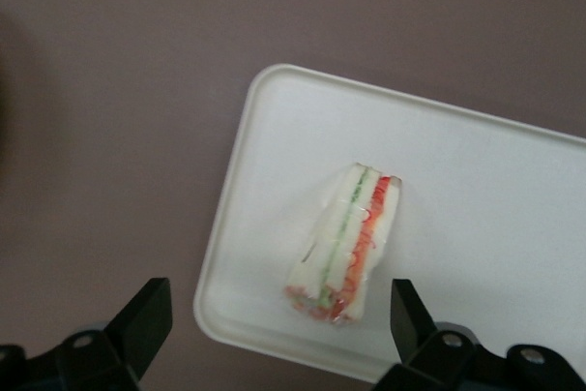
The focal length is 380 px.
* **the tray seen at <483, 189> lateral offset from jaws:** Right by 17.5 centimetres
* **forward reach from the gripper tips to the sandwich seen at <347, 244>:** 12.9 centimetres
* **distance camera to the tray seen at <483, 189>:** 35.2 centimetres
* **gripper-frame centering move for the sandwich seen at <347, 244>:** Right by 4.1 centimetres; down by 3.3 centimetres
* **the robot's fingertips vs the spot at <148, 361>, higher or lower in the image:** Higher
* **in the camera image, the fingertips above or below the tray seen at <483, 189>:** Below
